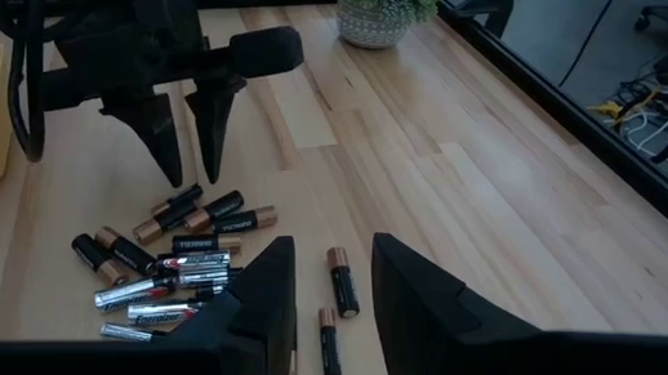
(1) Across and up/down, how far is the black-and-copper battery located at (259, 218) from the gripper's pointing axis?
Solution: Left by 3.0 centimetres and down by 8.1 centimetres.
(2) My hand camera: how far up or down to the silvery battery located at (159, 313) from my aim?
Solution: Down by 11.1 centimetres.
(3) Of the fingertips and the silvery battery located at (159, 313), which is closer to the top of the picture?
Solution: The fingertips.
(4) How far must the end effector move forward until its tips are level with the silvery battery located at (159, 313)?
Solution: 11.8 centimetres.
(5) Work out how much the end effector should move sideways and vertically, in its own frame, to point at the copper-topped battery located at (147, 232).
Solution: Left by 11.0 centimetres and down by 8.4 centimetres.
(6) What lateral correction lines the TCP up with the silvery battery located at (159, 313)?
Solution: Left by 8.8 centimetres.
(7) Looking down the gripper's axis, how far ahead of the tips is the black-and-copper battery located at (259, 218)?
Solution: 19.2 centimetres.
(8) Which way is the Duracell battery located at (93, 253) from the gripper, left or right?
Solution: Left.
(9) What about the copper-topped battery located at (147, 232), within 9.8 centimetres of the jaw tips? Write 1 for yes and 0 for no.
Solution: 0
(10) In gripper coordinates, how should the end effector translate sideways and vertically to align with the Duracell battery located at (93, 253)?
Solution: Left by 14.0 centimetres and down by 8.8 centimetres.
